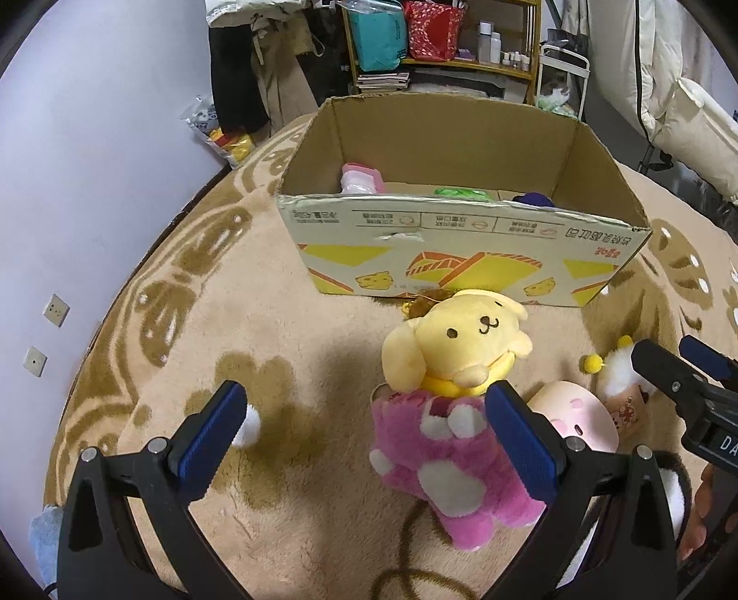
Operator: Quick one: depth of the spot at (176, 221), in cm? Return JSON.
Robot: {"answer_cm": 97.7}
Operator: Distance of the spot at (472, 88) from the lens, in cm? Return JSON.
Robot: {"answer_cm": 84.5}
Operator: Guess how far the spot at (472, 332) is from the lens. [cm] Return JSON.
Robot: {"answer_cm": 16.0}
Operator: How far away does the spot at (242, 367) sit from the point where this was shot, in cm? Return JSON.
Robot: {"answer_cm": 21.1}
